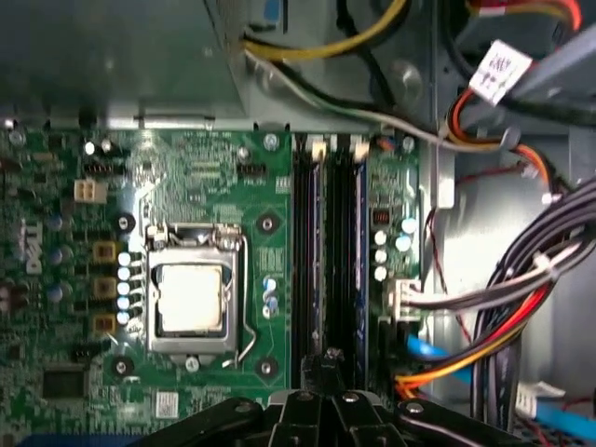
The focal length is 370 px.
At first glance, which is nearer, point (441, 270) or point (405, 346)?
point (405, 346)

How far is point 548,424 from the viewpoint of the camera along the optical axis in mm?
162

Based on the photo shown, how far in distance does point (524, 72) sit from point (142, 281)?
0.623 ft

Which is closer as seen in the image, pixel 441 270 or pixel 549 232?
pixel 549 232

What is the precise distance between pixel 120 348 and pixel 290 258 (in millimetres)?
100

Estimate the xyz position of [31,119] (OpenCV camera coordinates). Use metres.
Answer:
(-0.145, -0.060, 0.199)

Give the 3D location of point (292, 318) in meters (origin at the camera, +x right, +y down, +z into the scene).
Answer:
(-0.002, 0.047, 0.192)

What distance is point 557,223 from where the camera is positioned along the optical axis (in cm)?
14.3

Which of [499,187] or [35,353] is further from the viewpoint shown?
[499,187]

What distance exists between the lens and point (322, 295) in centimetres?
19.1

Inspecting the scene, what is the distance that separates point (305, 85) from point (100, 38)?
0.097 metres

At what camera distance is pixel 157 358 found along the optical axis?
19.1cm

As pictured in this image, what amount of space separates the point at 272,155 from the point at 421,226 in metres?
0.091

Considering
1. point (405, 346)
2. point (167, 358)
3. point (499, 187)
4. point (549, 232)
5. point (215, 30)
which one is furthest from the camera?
point (499, 187)

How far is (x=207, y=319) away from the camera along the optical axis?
0.187 meters

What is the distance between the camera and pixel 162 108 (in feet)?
0.622

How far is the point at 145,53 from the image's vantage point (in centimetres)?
13.1

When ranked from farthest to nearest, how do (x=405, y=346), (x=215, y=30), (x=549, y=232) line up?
1. (x=405, y=346)
2. (x=549, y=232)
3. (x=215, y=30)

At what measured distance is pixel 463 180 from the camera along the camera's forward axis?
0.689 feet

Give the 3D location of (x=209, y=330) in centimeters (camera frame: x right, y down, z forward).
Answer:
(-4.5, 5.2, 18.8)

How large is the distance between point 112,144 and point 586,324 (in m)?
0.286

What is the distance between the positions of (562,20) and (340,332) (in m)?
0.159

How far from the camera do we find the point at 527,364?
8.47 inches
